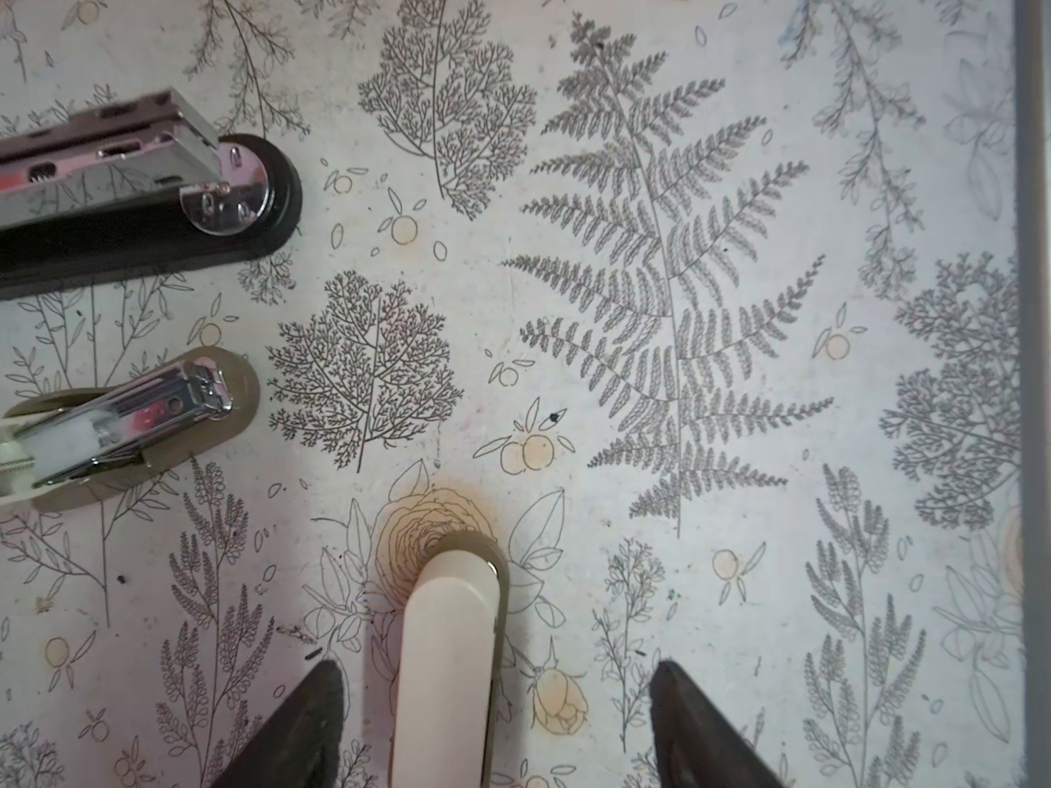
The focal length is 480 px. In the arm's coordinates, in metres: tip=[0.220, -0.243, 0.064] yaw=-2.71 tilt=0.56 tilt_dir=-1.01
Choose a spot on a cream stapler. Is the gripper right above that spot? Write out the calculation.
Cream stapler: at (74, 445)
Where the gripper would land: (511, 600)
Offset right in the image: about -0.123 m
Offset up in the image: about 0.046 m
Image right, in the arm's axes = (cos(yaw), sin(yaw)) = (cos(-2.71), sin(-2.71)) = (-0.908, -0.418)
Image up, in the arm's axes = (-sin(yaw), cos(yaw)) = (0.418, -0.908)
Move = offset right * image right + offset up * image up = -0.123 * (-0.908, -0.418) + 0.046 * (0.418, -0.908) = (0.131, 0.010) m
New position = tip + move = (0.220, -0.243) + (0.131, 0.010) = (0.351, -0.233) m
Distance to move = sqrt(0.131^2 + 0.010^2) = 0.131 m
Lined up (within 0.02 m)? 0.131 >= 0.02, so no
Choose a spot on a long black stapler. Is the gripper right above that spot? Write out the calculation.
Long black stapler: at (113, 195)
Where the gripper would land: (511, 600)
Offset right in the image: about -0.109 m
Offset up in the image: about 0.112 m
Image right, in the arm's axes = (cos(yaw), sin(yaw)) = (cos(-2.71), sin(-2.71)) = (-0.908, -0.418)
Image up, in the arm's axes = (-sin(yaw), cos(yaw)) = (0.418, -0.908)
Move = offset right * image right + offset up * image up = -0.109 * (-0.908, -0.418) + 0.112 * (0.418, -0.908) = (0.146, -0.056) m
New position = tip + move = (0.220, -0.243) + (0.146, -0.056) = (0.366, -0.299) m
Distance to move = sqrt(0.146^2 + (-0.056)^2) = 0.156 m
Lined up (within 0.02 m)? 0.156 >= 0.02, so no
